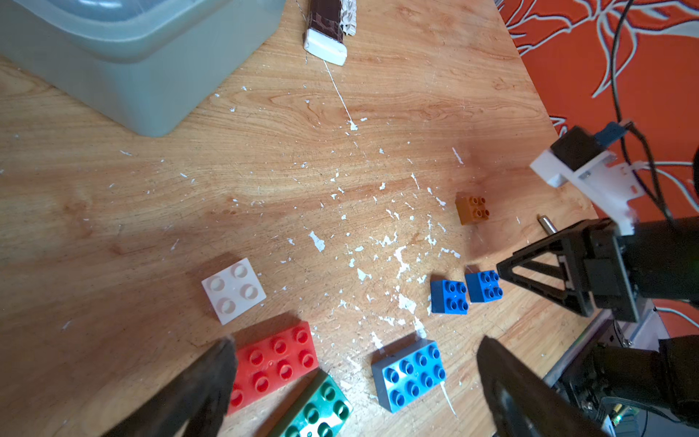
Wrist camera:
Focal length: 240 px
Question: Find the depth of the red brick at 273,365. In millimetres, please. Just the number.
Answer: 172

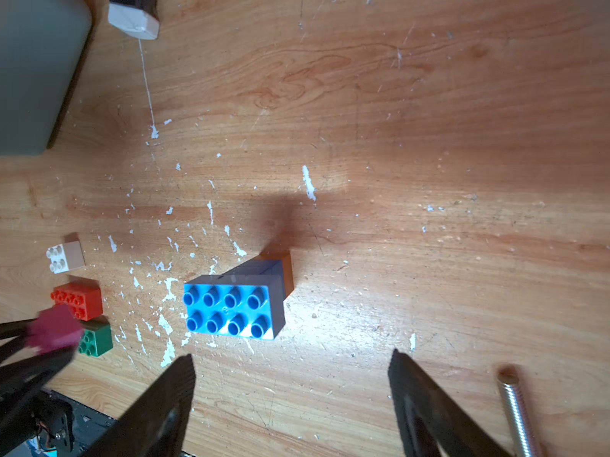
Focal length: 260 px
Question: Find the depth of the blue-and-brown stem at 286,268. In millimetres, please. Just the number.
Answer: 217

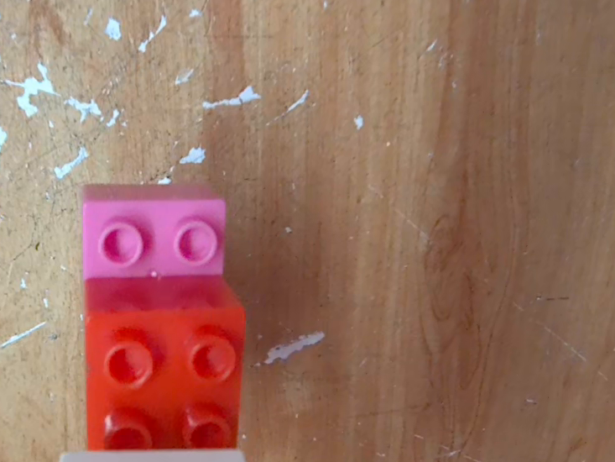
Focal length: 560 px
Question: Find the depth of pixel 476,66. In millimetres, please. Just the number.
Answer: 251

